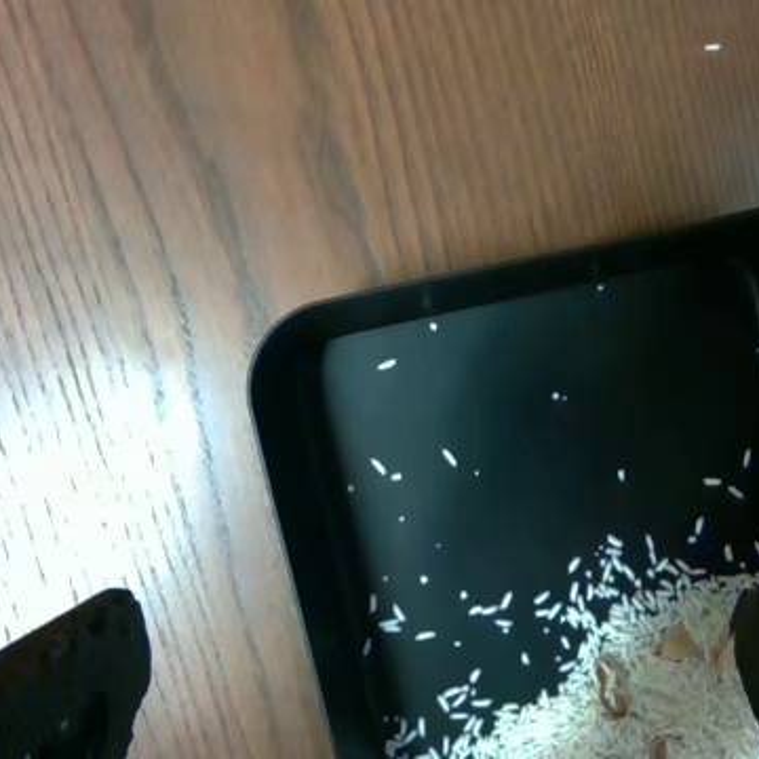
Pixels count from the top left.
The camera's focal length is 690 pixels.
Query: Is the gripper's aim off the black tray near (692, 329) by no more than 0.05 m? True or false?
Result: false
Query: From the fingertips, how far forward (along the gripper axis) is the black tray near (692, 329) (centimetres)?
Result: 15.8 cm
